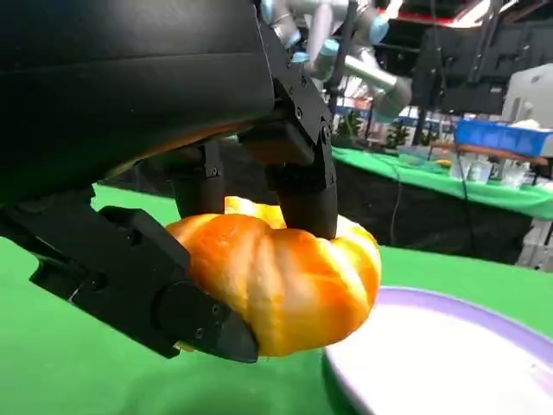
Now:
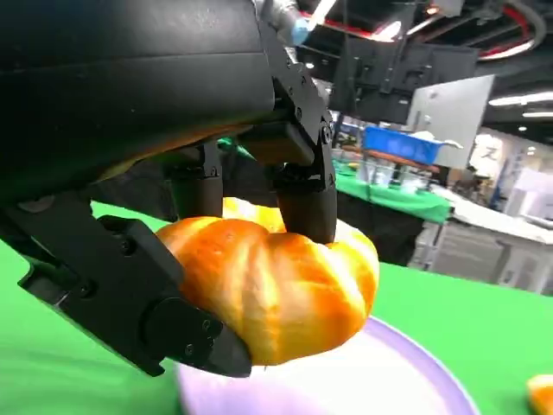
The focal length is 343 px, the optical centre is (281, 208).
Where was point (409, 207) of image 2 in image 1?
[513, 204]
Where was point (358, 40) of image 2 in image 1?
[438, 29]
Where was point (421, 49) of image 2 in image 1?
[515, 29]
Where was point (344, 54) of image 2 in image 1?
[424, 47]
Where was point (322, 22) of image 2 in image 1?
[396, 16]
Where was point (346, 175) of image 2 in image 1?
[438, 173]
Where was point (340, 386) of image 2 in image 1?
[472, 379]
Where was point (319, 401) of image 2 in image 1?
[453, 391]
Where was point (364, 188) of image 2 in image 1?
[459, 185]
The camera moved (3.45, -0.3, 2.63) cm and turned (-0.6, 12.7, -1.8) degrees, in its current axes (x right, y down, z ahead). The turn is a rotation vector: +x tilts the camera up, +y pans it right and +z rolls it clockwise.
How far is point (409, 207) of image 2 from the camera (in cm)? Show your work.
Same point in image 1: (513, 204)
Lens distortion: small
With the camera's turn undone = (513, 204) rotated by (0.6, -12.7, 1.8) degrees = (415, 206)
Parallax in x = 415 - 409 = 6 px, too small to triangulate
Depth: about 98.7 cm
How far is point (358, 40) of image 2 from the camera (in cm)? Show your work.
Same point in image 1: (438, 29)
Lens distortion: small
With the camera's turn undone = (438, 29) rotated by (0.6, -12.7, 1.8) degrees = (359, 41)
Parallax in x = 359 - 358 = 1 px, too small to triangulate
Depth: about 239.2 cm
